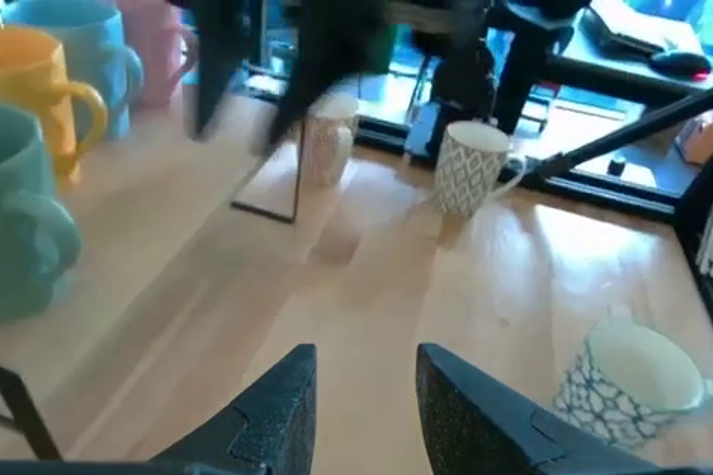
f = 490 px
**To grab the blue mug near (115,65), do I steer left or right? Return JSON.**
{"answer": "left"}

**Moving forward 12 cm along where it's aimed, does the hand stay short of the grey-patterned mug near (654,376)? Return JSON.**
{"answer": true}

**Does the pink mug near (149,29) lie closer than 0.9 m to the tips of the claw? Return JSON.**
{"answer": true}

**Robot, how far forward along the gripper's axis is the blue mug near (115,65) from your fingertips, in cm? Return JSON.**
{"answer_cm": 33.3}

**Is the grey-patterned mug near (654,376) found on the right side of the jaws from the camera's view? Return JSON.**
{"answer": true}

